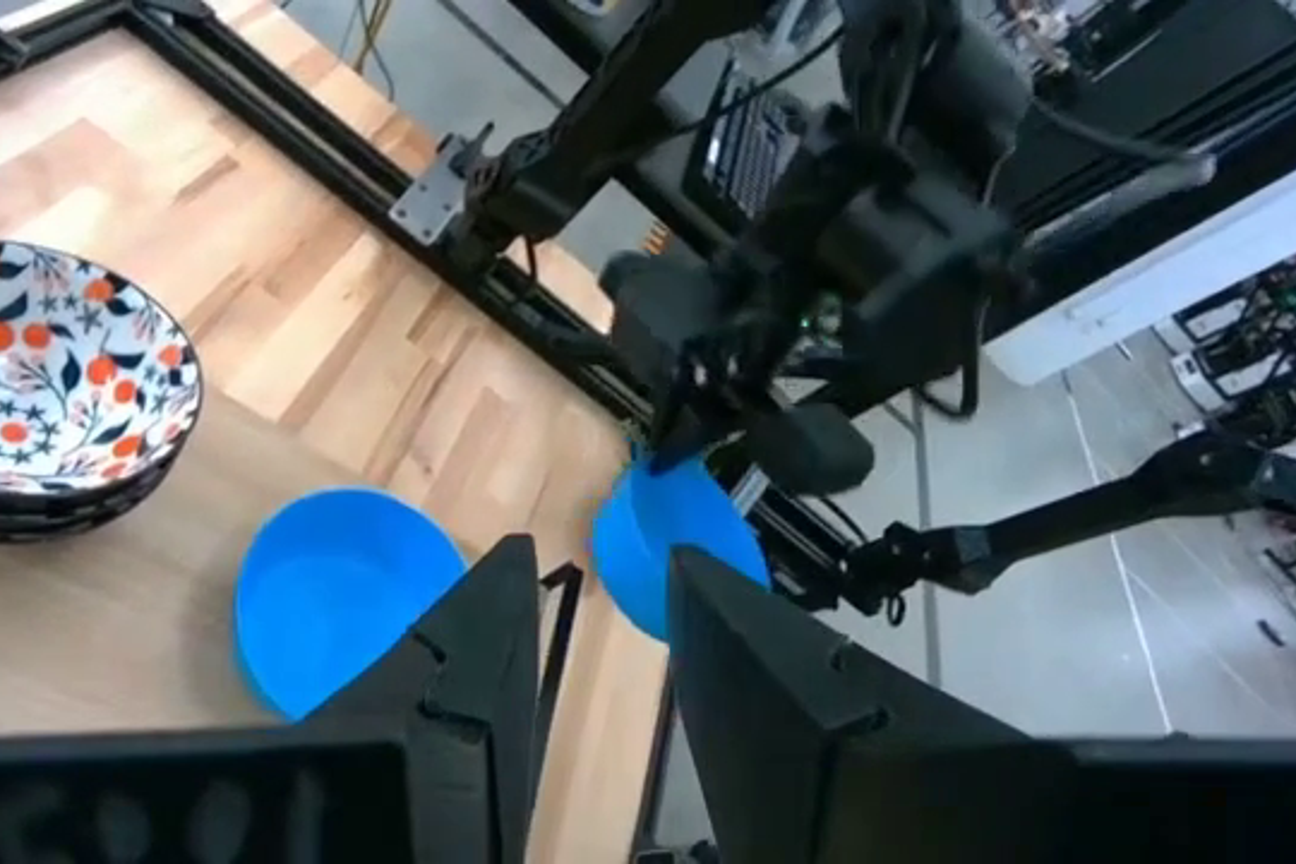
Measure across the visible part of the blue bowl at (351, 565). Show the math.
True size ≈ 11.4 cm
Edge pixels: (243, 666), (409, 507)
Size in the image = sqrt((409 - 243)^2 + (666 - 507)^2) = 230 px
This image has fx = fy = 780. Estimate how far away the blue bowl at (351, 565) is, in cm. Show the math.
Distance from the camera = focal length * true size / size in the image = 780 * 11.4 / 230 = 38.7 cm
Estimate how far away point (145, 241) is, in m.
0.600
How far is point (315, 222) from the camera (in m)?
0.720
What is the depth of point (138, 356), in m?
0.333
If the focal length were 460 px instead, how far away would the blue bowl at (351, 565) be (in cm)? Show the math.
Distance from the camera = focal length * true size / size in the image = 460 * 11.4 / 230 = 22.8 cm
